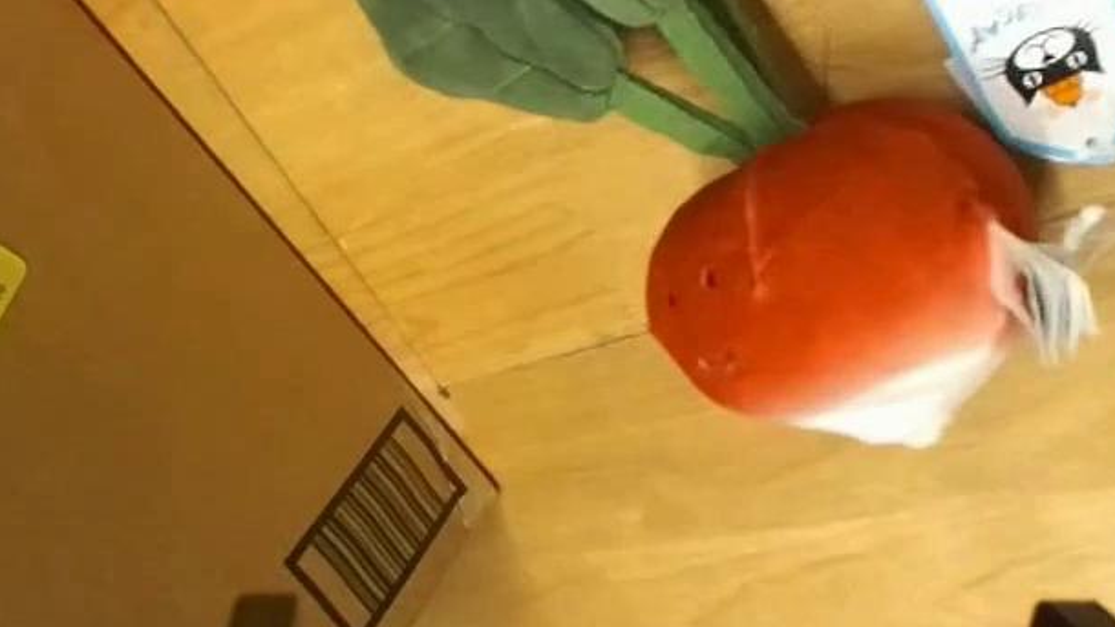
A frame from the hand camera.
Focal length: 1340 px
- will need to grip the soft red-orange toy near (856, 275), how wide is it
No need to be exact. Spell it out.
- Eight centimetres
